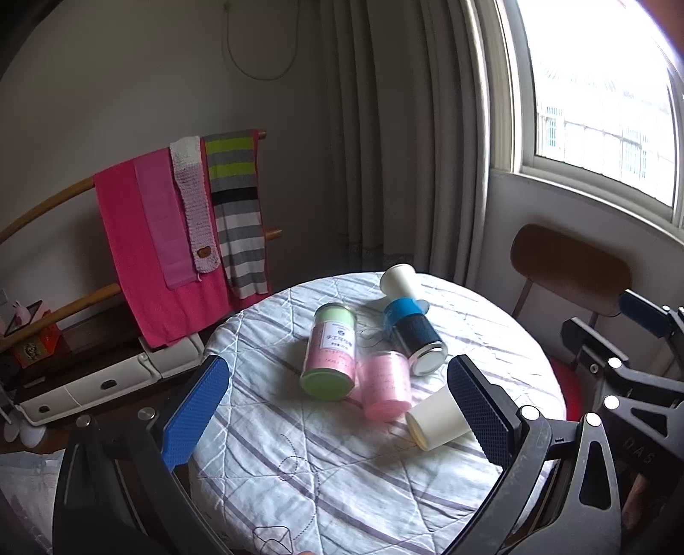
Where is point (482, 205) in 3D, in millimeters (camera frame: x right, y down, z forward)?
(480, -251, 746)

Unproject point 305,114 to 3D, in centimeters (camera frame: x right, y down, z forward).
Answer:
(-17.5, -94.3, 126.4)

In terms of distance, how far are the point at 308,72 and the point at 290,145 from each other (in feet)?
1.60

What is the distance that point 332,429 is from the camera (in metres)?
0.27

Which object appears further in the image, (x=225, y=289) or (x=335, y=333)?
(x=225, y=289)

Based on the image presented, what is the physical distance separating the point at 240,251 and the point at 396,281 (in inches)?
31.80

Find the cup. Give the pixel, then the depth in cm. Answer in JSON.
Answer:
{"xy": [440, 421], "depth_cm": 21.7}

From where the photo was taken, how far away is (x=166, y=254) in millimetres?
889

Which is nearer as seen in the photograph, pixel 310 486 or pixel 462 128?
pixel 310 486

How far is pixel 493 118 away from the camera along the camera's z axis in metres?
0.65

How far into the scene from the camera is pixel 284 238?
145.6 centimetres

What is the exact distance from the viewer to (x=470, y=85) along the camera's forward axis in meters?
0.57

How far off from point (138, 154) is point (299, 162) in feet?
2.90

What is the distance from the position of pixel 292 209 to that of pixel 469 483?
1.44 m

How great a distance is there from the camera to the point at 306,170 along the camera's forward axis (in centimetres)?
139.6

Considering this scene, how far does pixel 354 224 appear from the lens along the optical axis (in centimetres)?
134.9

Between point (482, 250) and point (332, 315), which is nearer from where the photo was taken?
point (332, 315)

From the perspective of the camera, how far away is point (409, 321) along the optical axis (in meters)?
0.35
